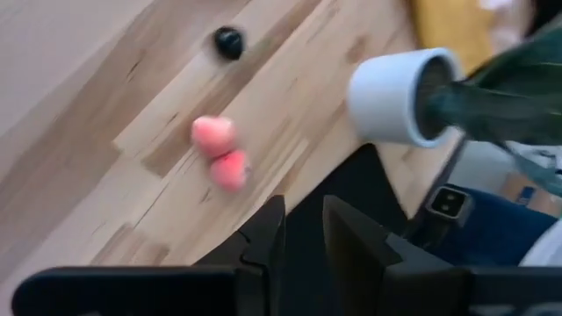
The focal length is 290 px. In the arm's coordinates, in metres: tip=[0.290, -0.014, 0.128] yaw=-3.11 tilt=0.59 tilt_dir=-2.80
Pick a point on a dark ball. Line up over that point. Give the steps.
Dark ball: at (229, 40)
Where the gripper would land: (199, 157)
Error right in the image ≈ 0.022 m
Error up in the image ≈ 0.087 m
Image right, in the arm's axes = (cos(yaw), sin(yaw)) = (cos(-3.11), sin(-3.11)) = (-1.000, -0.032)
Image up, in the arm's axes = (-sin(yaw), cos(yaw)) = (0.032, -1.000)
Move = error right × image right + error up × image up = 0.022 × (-1.000, -0.032) + 0.087 × (0.032, -1.000) = (-0.019, -0.088) m
Goal = tip + move = (0.290, -0.014) + (-0.019, -0.088) = (0.271, -0.102) m
Length of the move = √((-0.019)² + (-0.088)²) = 0.090 m
Lined up to begin with (within 0.02 m)? 0.090 ≥ 0.02, so no
